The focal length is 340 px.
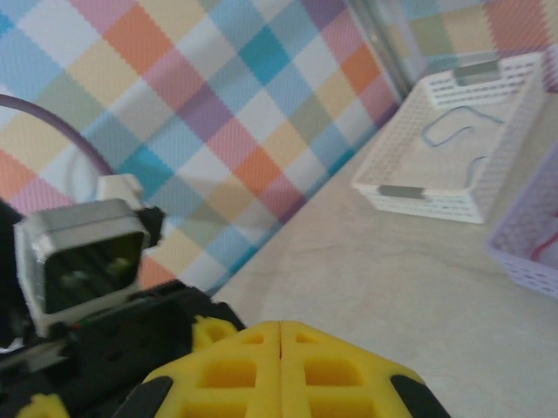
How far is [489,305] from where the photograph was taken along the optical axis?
0.411 metres

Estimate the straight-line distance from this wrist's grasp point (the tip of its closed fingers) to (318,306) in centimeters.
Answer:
50.6

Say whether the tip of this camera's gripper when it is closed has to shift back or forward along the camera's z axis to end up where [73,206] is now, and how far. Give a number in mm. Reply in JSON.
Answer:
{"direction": "forward", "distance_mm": 46}

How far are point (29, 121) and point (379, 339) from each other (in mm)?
673

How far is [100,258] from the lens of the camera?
142 mm

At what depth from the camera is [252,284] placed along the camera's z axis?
72.9 centimetres

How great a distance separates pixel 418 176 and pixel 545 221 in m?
0.231

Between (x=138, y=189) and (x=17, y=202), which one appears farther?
(x=17, y=202)

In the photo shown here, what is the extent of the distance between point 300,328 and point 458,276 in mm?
450

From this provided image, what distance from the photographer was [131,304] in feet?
0.603

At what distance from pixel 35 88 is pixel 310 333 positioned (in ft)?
2.275

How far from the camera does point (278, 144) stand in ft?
2.592

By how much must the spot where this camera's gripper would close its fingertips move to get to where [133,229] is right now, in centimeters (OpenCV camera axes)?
(-6.0, -2.7, 4.9)

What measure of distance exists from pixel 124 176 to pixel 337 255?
506 mm

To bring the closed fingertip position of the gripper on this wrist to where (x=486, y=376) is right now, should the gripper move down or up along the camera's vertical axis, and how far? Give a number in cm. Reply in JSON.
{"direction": "down", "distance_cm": 14.5}

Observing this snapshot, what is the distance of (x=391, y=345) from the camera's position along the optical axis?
45.4cm

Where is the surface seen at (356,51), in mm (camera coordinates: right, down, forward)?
(190, -370, 796)

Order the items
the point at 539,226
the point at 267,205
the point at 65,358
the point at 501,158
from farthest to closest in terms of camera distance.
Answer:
the point at 267,205
the point at 501,158
the point at 539,226
the point at 65,358

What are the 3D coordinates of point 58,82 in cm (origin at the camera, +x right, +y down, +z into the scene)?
(-37.6, -22.3, 59.0)

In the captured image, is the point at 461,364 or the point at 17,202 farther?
the point at 17,202

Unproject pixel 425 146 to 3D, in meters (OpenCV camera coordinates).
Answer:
(0.294, -0.125, 0.668)

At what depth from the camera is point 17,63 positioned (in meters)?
0.562

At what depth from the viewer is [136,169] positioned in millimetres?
684

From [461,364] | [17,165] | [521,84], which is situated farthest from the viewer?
[17,165]

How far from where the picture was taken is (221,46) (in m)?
0.675

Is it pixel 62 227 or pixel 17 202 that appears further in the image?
pixel 17 202

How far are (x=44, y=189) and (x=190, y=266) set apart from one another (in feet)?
1.098
